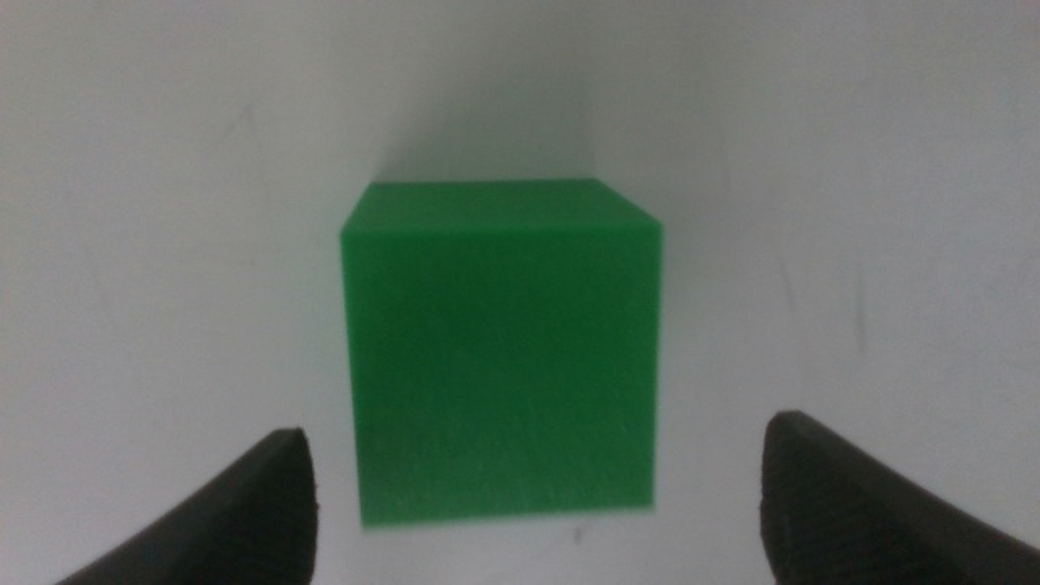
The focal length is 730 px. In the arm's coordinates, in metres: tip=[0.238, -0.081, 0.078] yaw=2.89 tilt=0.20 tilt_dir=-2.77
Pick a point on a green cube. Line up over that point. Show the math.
Green cube: at (499, 351)
Spot straight below the gripper: (545, 483)
Offset right in the picture ≈ -0.006 m
Offset up in the picture ≈ 0.023 m
Picture right, in the arm's axes = (cos(yaw), sin(yaw)) = (cos(2.89), sin(2.89)) = (-0.969, 0.249)
Picture up, in the arm's axes = (-sin(yaw), cos(yaw)) = (-0.249, -0.969)
Move = offset right * picture right + offset up * picture up = -0.006 * (-0.969, 0.249) + 0.023 * (-0.249, -0.969) = (0.000, -0.024) m
New position = tip + move = (0.238, -0.081) + (0.000, -0.024) = (0.238, -0.105) m
Distance to move = sqrt(0.000^2 + (-0.024)^2) = 0.024 m
Lined up before the move (within 0.02 m)? 0.024 >= 0.02, so no
